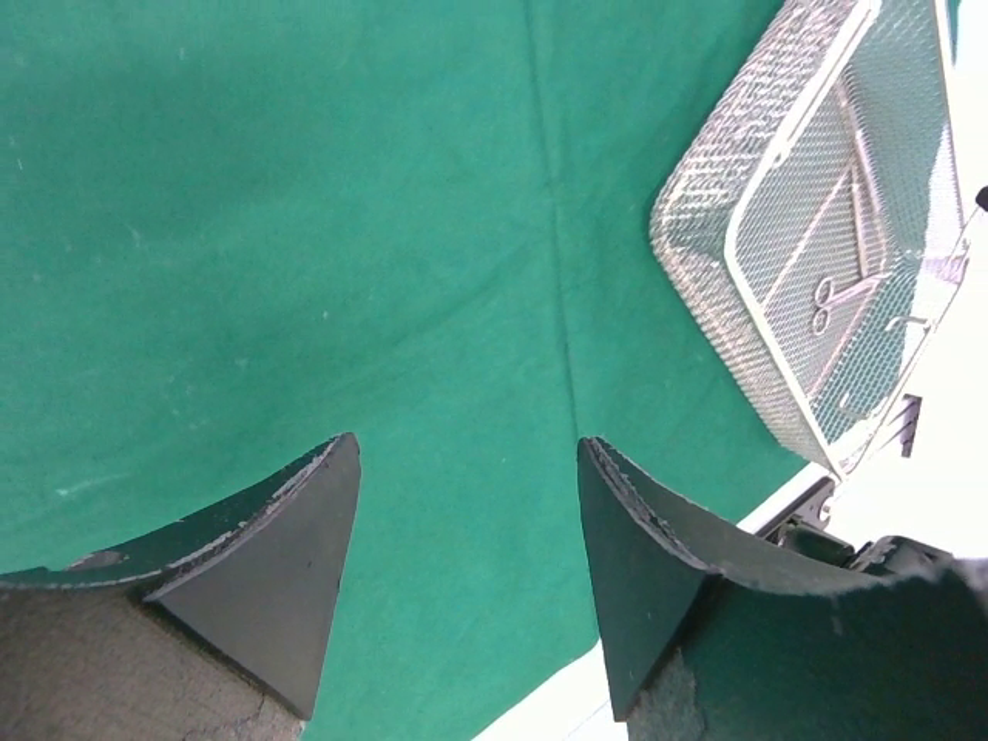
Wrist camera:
Q1. What lateral offset do the fingertips have to make up to be aligned with the tray at [692, 207]?
A1. 11.8 cm to the right

Q2. How far must you still advance to be level with the tray at [692, 207]?
A2. 21.7 cm

